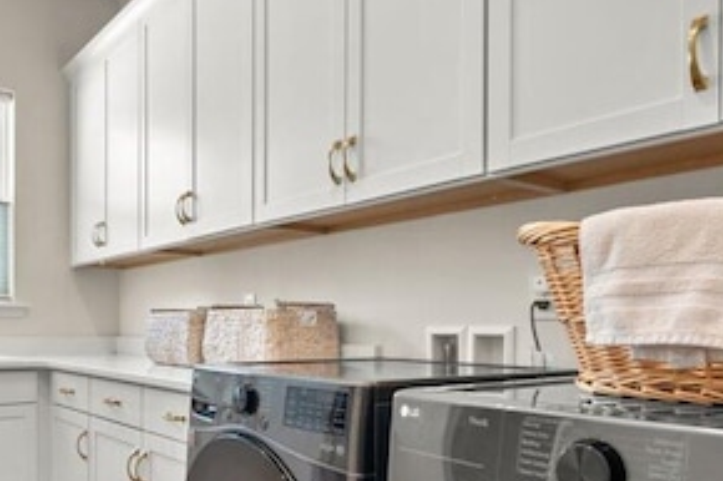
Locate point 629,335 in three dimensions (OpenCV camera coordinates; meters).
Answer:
(0.34, 0.13, 0.95)

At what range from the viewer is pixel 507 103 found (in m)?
1.56

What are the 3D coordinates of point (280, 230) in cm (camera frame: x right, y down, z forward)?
(-29, -3, 236)

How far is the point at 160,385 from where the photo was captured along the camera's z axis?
190 centimetres

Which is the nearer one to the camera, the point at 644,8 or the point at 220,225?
the point at 644,8

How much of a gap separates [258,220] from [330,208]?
0.34 metres

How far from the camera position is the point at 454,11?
167cm

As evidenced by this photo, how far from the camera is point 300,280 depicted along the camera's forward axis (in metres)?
2.51

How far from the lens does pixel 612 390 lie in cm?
102

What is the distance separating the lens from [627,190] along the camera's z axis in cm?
171

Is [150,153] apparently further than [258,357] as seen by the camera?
Yes

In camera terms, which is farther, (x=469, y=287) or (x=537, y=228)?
(x=469, y=287)

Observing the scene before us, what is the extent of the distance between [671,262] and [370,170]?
1.02m

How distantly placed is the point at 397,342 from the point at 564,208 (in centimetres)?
63

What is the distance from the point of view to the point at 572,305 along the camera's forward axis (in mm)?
1081

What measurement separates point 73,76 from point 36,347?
4.76 feet

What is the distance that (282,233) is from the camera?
243cm

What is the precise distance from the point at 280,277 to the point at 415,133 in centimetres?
104

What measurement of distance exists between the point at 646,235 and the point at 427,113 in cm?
84

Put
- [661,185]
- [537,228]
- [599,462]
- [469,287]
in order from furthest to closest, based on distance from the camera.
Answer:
[469,287] > [661,185] > [537,228] > [599,462]

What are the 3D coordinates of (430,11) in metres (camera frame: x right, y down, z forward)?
(0.14, -0.52, 1.73)

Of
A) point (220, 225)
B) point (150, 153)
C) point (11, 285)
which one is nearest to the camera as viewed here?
point (220, 225)

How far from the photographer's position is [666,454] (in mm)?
691
